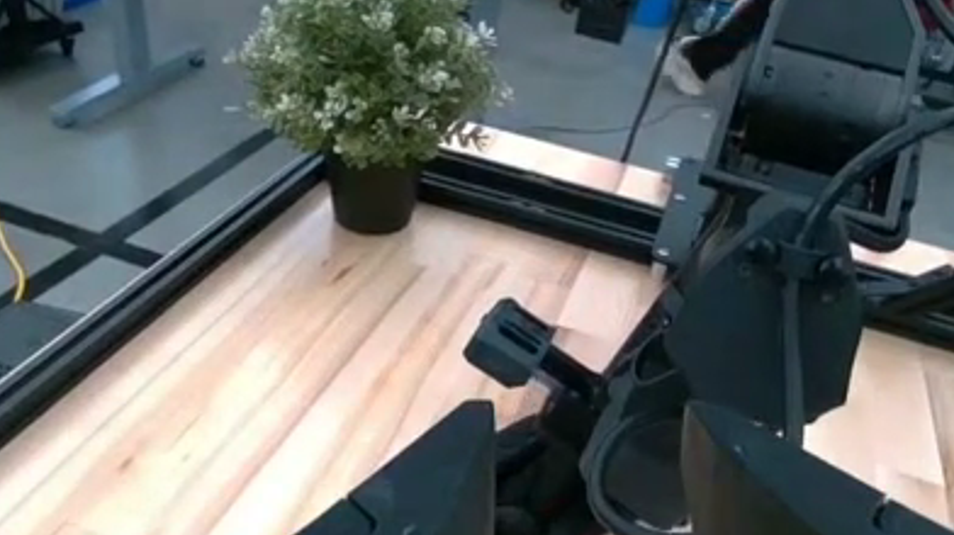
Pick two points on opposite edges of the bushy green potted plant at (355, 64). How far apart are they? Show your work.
Actual size: about 14.6 cm
Edge pixels: (276, 3), (446, 134)
Size in pixels = sqrt((446 - 276)^2 + (134 - 3)^2) = 215 px
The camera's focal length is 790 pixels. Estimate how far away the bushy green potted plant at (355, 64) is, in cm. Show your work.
Depth = focal length * actual size / size in pixels = 790 * 14.6 / 215 = 53.6 cm
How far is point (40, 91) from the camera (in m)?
2.61
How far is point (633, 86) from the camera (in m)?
3.41
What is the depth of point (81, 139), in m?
2.41
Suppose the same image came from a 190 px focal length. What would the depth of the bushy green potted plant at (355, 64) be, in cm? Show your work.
Depth = focal length * actual size / size in pixels = 190 * 14.6 / 215 = 12.9 cm
